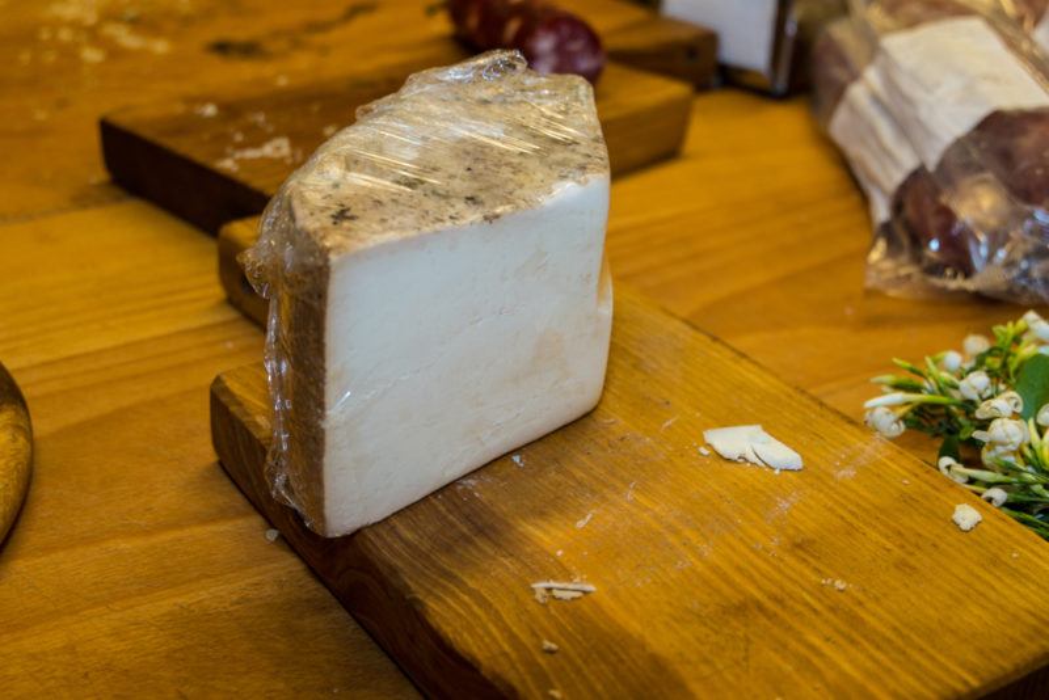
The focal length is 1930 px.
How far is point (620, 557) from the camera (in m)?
0.583
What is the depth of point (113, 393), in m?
0.700
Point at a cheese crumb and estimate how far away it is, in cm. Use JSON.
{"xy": [752, 447], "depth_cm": 62.9}
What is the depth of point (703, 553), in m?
0.587
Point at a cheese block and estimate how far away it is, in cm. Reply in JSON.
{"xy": [434, 287], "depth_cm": 56.5}
